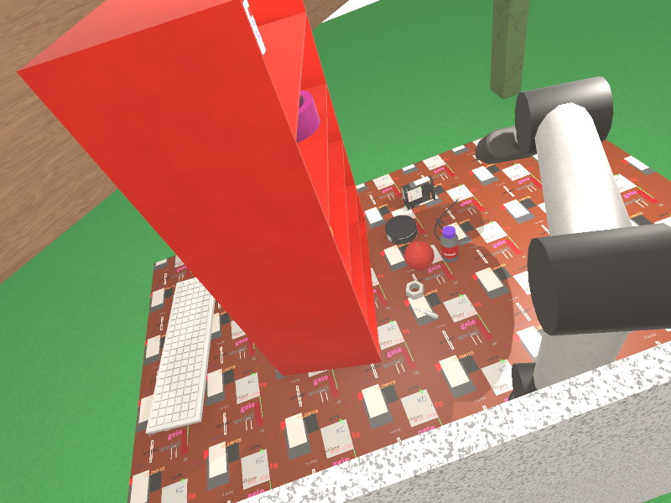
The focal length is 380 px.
How far back from the lens is pixel column 172, row 198?
1. 132.5 centimeters 2. 94.6 centimeters 3. 48.2 centimeters 4. 67.5 centimeters
3. 48.2 centimeters

How far back from the lens is the can at column 401, row 230?
1. 748.9 centimeters 2. 386.1 centimeters 3. 102.6 centimeters 4. 199.1 centimeters
3. 102.6 centimeters

How far back from the lens is the nut at column 417, row 293?
1. 530.3 centimeters 2. 162.7 centimeters 3. 293.8 centimeters 4. 90.2 centimeters
4. 90.2 centimeters

How far back from the lens is the keyboard at column 184, row 360?
1. 95.6 centimeters 2. 208.9 centimeters 3. 43.7 centimeters
1. 95.6 centimeters

How far back from the lens is the box at column 418, row 192?
1. 363.5 centimeters 2. 161.9 centimeters 3. 108.1 centimeters 4. 242.6 centimeters
3. 108.1 centimeters

